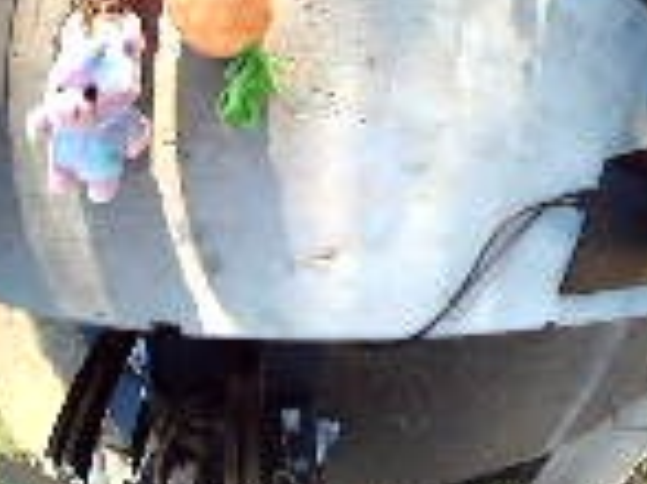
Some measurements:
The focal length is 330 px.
1. The surface at (495, 50) — depth? Give it in m. A rough figure will do.
0.30 metres.
2. What is the distance between the camera and the surface at (411, 446)? Give it in m. A rough figure will do.
Depth: 1.35 metres.
3. Estimate, in the real 3D scene, the distance from the surface at (442, 116) to the surface at (411, 446). Give it in m. A rough figure will do.
1.50 metres or so.
4. Give me the depth of the surface at (464, 248). Give it in m. A rough figure will do.
Somewhere near 0.40 metres.
